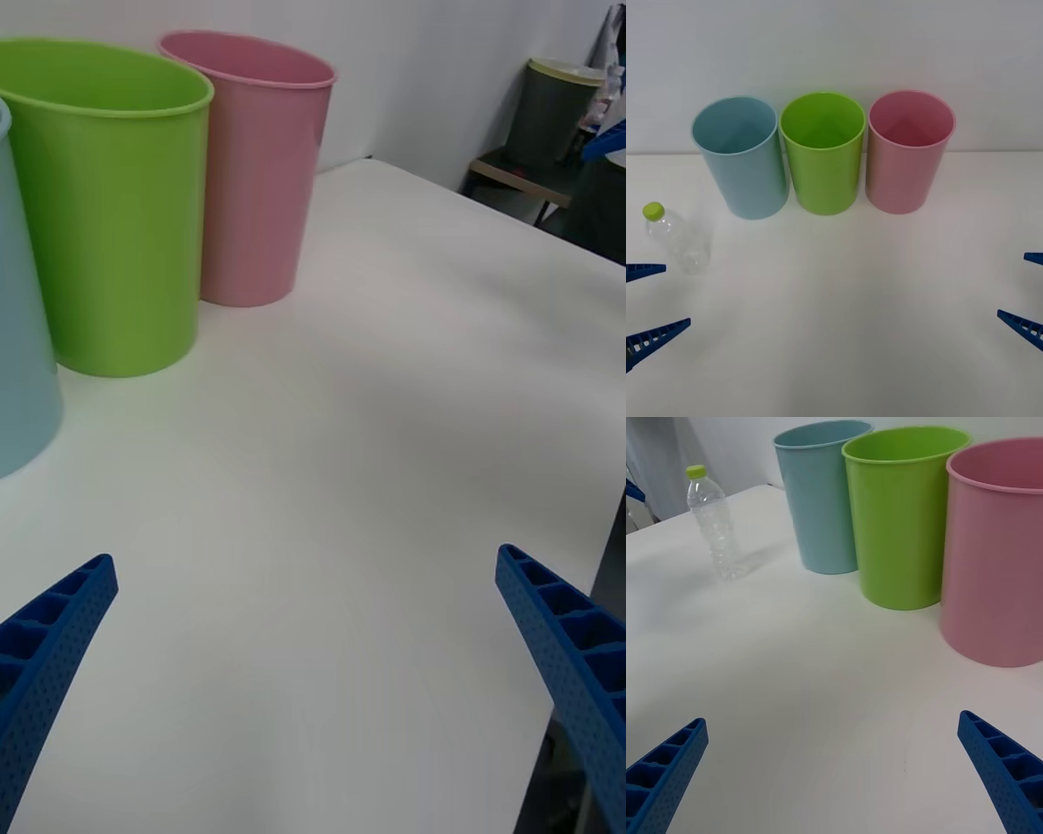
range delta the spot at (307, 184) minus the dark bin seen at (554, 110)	-86.0cm.
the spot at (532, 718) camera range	31.3cm.
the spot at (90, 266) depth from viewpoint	37.4cm.
